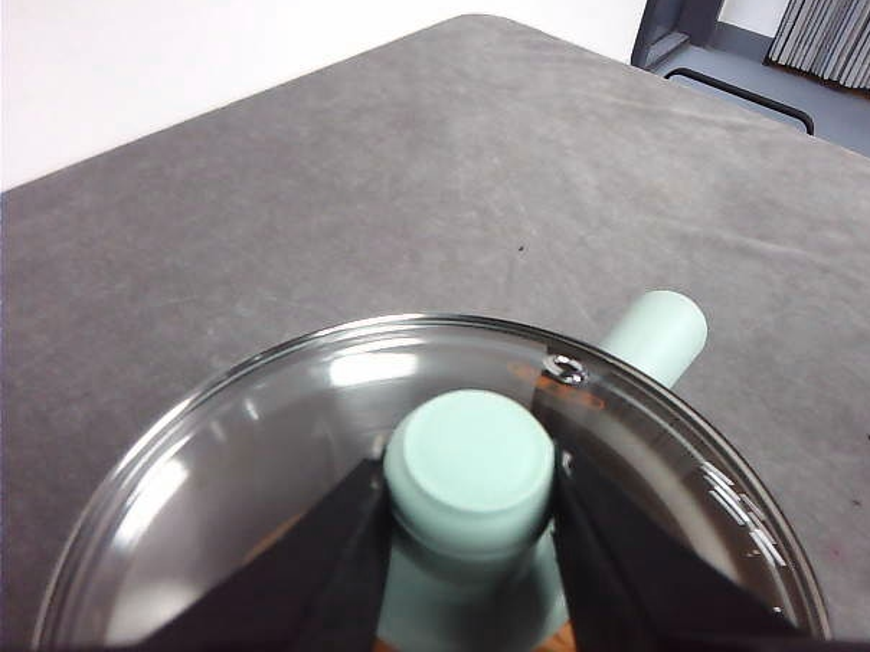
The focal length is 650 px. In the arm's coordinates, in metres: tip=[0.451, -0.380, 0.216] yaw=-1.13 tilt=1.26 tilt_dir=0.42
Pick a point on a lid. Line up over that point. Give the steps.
Lid: pixel (290, 438)
Where the gripper would land: (477, 464)
Gap right in the picture ≈ -0.046 m
Gap up in the picture ≈ 0.036 m
Picture right, in the arm's axes = (cos(yaw), sin(yaw)) = (cos(-1.13), sin(-1.13)) = (0.427, -0.904)
Picture up, in the arm's axes = (-sin(yaw), cos(yaw)) = (0.904, 0.427)
Move = gap right · picture right + gap up · picture up = -0.046 · (0.427, -0.904) + 0.036 · (0.904, 0.427) = (0.013, 0.057) m
New position = tip + move = (0.451, -0.380) + (0.013, 0.057) = (0.464, -0.323) m
Length of the move = √(0.013² + 0.057²) = 0.058 m
Lined up already (within 0.02 m)? 0.058 ≥ 0.02, so no
